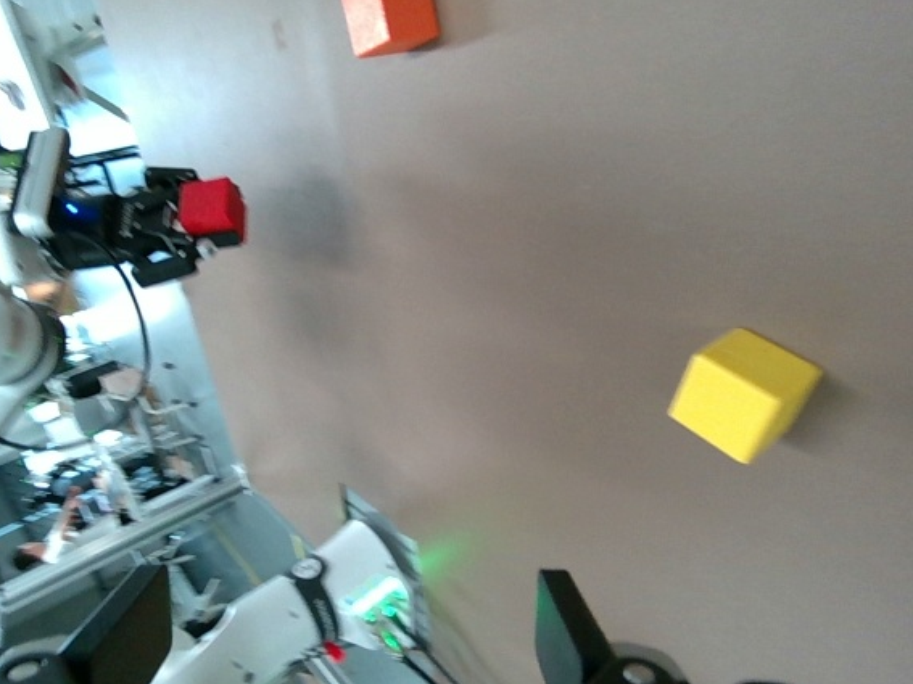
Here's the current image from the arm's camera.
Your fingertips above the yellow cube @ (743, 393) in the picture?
No
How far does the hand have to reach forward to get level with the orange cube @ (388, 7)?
32.1 centimetres
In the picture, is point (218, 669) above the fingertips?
No
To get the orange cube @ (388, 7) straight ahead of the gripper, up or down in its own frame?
Up
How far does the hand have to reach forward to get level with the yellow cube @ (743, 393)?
15.8 centimetres
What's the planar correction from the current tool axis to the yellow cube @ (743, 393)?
Right 18.8 centimetres and up 2.2 centimetres
